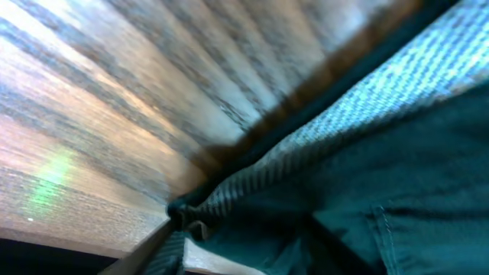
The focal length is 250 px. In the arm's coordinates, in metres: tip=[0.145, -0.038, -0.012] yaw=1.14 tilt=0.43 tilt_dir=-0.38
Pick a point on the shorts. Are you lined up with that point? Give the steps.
Shorts: at (367, 176)
Where the gripper would land: (242, 225)
Offset right in the picture ≈ 0.040 m
Offset up in the picture ≈ 0.025 m
Picture right, in the arm's axes = (cos(yaw), sin(yaw)) = (cos(1.14), sin(1.14)) = (0.418, 0.909)
Picture up, in the arm's axes = (-sin(yaw), cos(yaw)) = (-0.909, 0.418)
Move = offset right × picture right + offset up × picture up = 0.040 × (0.418, 0.909) + 0.025 × (-0.909, 0.418) = (-0.006, 0.047) m
Target = tip + move = (0.145, -0.038) + (-0.006, 0.047) = (0.139, 0.009) m
Length of the move = √((-0.006)² + 0.047²) = 0.047 m
Lined up (within 0.02 m)? 0.047 ≥ 0.02, so no
